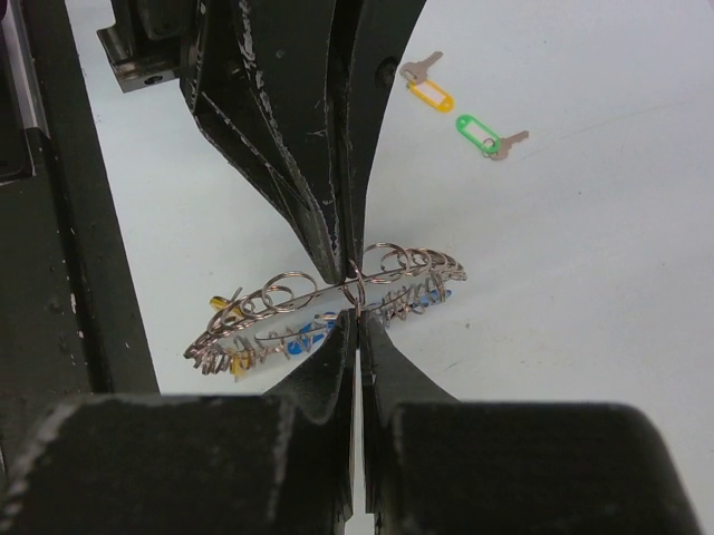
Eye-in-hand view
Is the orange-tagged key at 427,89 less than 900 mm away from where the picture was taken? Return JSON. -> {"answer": true}
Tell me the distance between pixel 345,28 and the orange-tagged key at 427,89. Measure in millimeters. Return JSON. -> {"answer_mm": 349}
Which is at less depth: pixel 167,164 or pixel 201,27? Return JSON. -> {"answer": "pixel 201,27"}
